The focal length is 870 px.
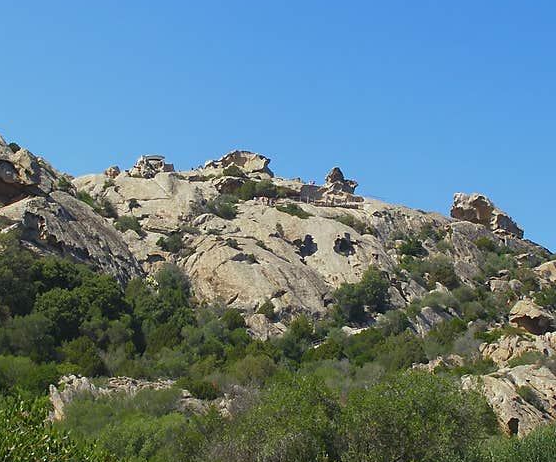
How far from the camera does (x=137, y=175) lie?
77047mm

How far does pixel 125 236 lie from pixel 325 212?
2019 centimetres

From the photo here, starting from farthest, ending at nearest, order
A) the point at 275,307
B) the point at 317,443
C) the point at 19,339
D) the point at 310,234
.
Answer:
1. the point at 310,234
2. the point at 275,307
3. the point at 19,339
4. the point at 317,443

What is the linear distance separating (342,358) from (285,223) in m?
21.5

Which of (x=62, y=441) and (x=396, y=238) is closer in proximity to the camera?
(x=62, y=441)

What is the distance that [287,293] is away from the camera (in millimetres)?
57995

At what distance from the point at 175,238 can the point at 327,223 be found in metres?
13.1

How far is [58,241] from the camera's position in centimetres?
5358

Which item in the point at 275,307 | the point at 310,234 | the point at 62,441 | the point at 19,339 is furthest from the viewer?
the point at 310,234

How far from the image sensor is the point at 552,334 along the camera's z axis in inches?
1811

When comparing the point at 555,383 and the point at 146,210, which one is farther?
the point at 146,210

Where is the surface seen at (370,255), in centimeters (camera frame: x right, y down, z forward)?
(711, 189, 6682)

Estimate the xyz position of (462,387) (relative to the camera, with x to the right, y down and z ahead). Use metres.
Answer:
(7.06, 5.99, 33.24)

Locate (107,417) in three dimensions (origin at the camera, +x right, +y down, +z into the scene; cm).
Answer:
(-673, 736, 3398)

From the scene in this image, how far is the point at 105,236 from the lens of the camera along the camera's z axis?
58378 mm

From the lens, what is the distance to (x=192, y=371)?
45.3 meters

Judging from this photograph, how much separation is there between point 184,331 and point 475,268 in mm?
31969

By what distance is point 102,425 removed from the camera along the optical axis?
33.2 m

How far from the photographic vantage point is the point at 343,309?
2267 inches

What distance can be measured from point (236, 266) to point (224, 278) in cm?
126

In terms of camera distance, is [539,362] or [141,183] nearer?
[539,362]

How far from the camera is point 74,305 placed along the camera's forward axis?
48.1 m

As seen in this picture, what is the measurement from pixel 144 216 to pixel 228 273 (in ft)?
41.2
